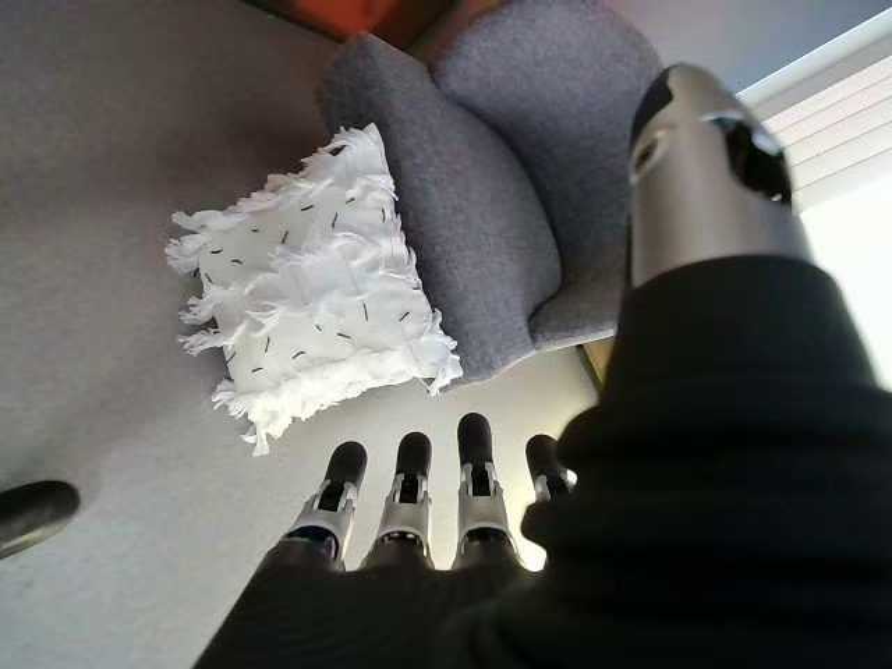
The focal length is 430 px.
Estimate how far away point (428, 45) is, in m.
1.586
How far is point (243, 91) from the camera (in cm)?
102.1
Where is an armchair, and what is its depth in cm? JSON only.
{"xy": [481, 183], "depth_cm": 86.9}
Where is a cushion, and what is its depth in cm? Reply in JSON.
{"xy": [314, 314], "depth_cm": 64.6}
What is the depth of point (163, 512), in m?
0.642
